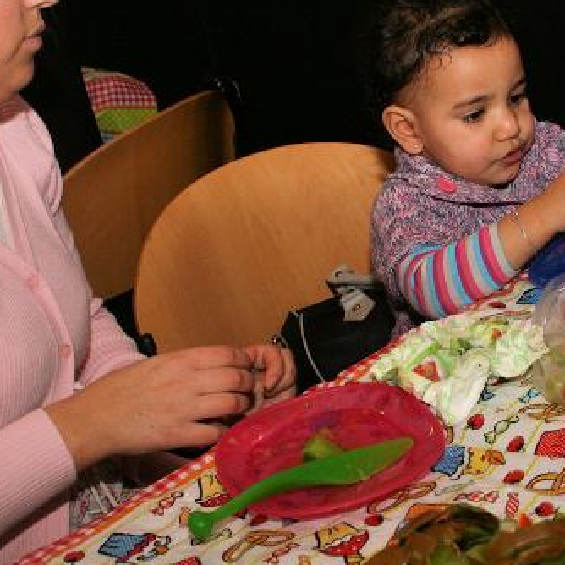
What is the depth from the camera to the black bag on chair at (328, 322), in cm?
200.6
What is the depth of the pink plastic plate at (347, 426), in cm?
142.7
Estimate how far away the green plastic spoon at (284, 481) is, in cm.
130.2
